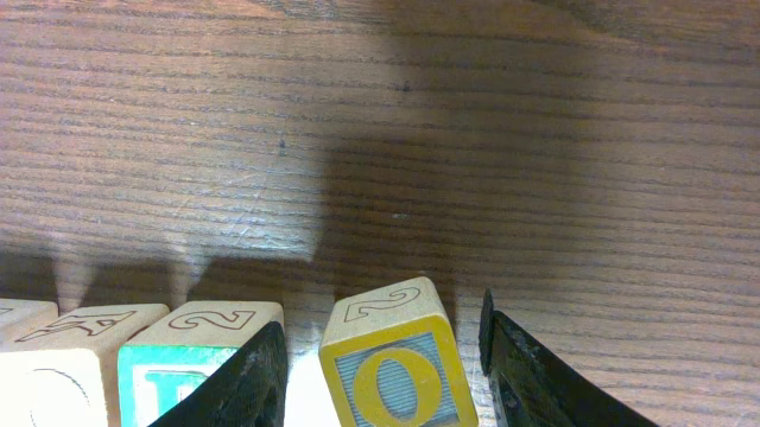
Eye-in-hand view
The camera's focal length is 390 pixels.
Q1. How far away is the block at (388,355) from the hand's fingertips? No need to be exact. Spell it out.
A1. eleven millimetres

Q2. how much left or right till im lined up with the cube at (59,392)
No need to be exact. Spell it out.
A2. left: seventy-two millimetres

